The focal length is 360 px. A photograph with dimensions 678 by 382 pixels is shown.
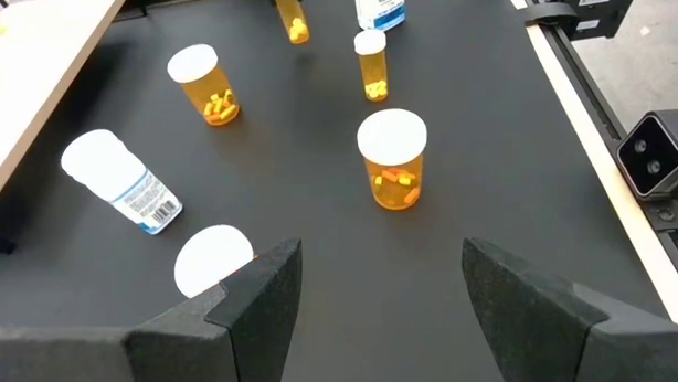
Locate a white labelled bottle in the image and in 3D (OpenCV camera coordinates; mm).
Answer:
(117, 183), at (-160, -5, 260)

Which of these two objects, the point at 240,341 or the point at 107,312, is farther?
the point at 107,312

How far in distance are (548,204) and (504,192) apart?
31mm

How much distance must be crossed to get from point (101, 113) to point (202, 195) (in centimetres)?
21.0

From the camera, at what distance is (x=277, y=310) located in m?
0.081

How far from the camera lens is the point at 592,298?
0.065m

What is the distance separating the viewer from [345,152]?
32.1 centimetres

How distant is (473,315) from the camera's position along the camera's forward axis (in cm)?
22.6

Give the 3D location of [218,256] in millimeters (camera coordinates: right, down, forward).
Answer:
(-69, 38, 207)

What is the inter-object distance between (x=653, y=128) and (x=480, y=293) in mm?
223

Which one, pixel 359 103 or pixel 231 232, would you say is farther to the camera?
pixel 359 103

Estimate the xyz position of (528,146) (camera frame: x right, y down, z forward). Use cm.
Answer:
(15.5, -3.7, 28.8)

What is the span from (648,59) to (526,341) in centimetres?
184.3

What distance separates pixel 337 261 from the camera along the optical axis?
26.4cm

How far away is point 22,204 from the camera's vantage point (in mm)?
361

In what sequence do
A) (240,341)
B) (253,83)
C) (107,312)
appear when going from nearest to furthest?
(240,341)
(107,312)
(253,83)

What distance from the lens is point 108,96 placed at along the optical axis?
1.446 ft

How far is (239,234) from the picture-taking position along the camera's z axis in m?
0.213
